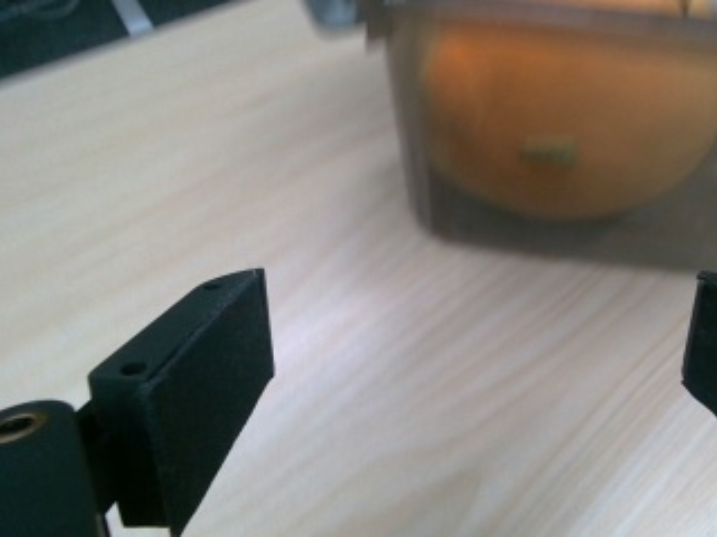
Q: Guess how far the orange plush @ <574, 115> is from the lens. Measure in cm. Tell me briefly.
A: The camera sees the orange plush @ <574, 115> at a depth of 16.5 cm.
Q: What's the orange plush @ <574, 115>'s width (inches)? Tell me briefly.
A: The width across the orange plush @ <574, 115> works out to 3.9 in.
